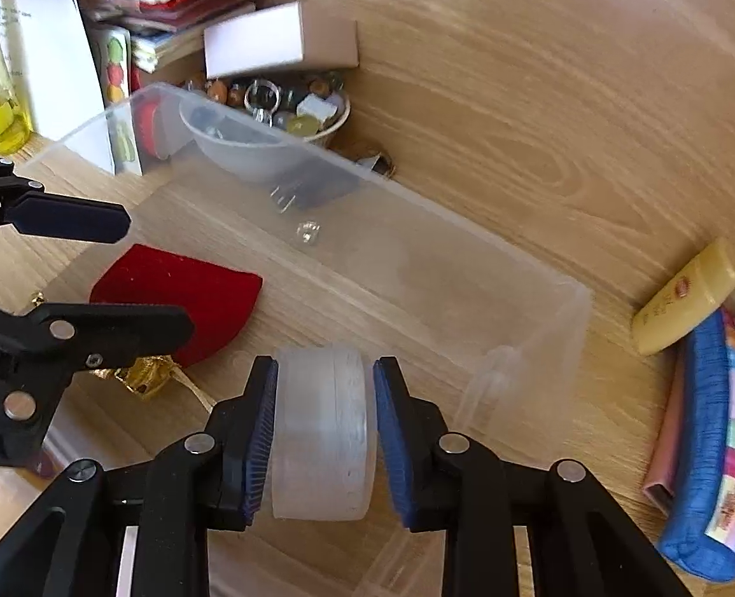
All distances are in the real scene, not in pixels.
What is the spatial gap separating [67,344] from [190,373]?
4.09 inches

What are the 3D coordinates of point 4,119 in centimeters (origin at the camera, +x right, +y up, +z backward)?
(-30.3, 14.8, -19.8)

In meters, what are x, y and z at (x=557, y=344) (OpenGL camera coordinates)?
(0.080, -0.020, -0.151)

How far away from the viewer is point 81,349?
7.8cm

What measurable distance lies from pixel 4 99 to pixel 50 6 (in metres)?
0.125

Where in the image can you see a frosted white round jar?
(321,435)

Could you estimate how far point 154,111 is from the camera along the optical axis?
0.190 meters

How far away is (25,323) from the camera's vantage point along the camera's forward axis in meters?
0.068

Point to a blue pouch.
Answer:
(717,449)

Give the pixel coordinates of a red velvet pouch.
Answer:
(181, 295)

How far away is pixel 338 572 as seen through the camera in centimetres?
13.9

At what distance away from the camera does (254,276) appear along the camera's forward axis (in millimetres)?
203

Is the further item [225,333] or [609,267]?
[609,267]

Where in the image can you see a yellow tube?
[688,306]

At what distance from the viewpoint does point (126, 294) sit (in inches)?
6.19

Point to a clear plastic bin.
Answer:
[538, 288]

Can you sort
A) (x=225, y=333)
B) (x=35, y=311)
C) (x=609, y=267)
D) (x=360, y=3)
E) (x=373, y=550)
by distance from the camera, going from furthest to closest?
(x=609, y=267), (x=360, y=3), (x=225, y=333), (x=373, y=550), (x=35, y=311)

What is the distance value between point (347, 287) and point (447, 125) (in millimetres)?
130

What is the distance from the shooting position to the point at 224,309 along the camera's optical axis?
0.585 ft

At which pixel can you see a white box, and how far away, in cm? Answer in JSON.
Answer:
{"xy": [278, 39], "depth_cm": 17.0}

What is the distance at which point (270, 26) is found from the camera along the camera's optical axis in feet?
0.548

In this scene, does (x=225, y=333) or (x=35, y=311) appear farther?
(x=225, y=333)

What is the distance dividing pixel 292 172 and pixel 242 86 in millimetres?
75
